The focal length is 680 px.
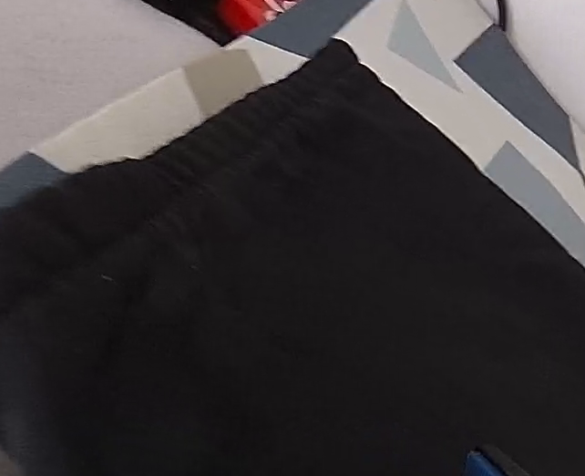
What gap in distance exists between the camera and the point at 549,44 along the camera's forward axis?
17.49 inches

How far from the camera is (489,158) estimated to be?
1.157 ft

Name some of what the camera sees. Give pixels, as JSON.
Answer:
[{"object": "black garment", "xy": [284, 279]}]

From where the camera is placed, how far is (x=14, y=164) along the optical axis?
0.170 m

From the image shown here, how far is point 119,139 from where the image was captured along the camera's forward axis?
7.97 inches

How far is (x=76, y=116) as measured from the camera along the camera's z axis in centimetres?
19.7

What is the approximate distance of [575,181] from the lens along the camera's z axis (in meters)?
0.395

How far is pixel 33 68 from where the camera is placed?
0.197 meters

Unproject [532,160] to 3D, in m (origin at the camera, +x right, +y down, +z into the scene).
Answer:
(0.140, -0.047, 0.379)

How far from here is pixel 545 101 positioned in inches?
17.30
